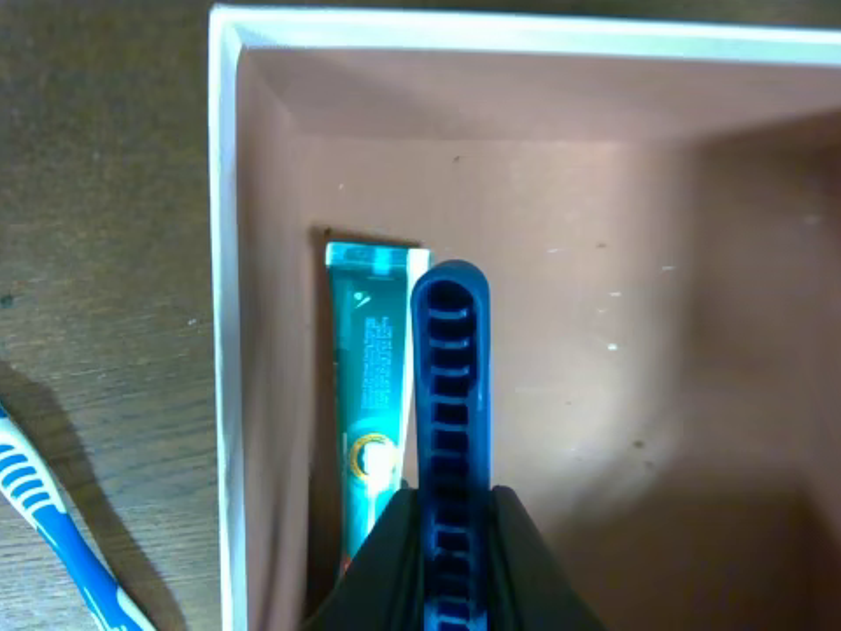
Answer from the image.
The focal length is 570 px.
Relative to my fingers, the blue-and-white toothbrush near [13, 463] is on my left.
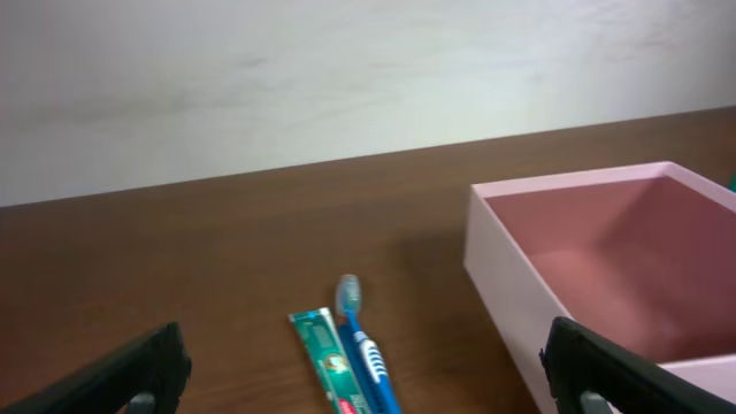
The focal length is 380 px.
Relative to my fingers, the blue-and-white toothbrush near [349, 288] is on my left.
